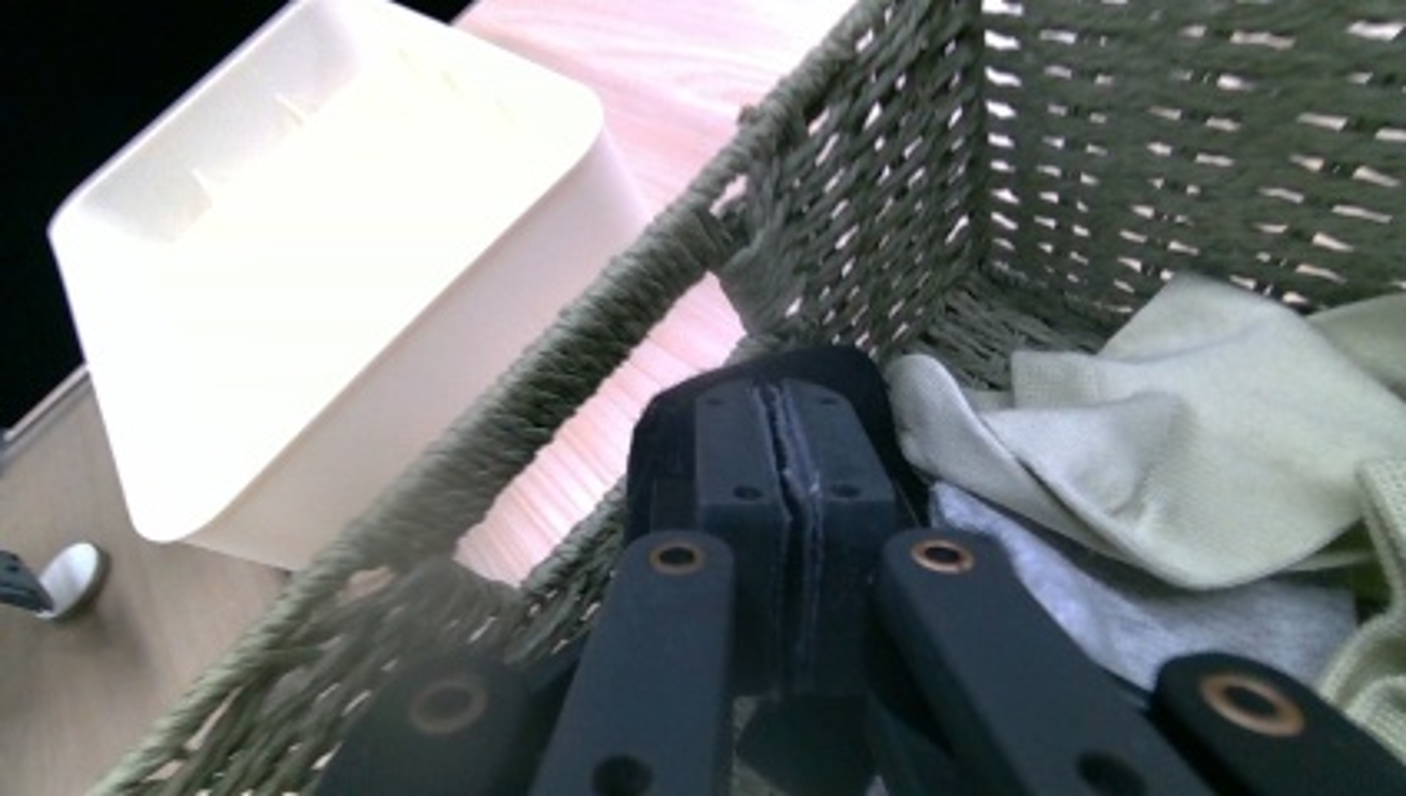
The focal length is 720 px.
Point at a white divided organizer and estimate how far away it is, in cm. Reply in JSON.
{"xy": [353, 220], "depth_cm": 35.6}
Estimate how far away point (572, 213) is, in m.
0.236
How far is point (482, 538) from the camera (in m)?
0.263
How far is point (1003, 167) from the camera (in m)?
0.198
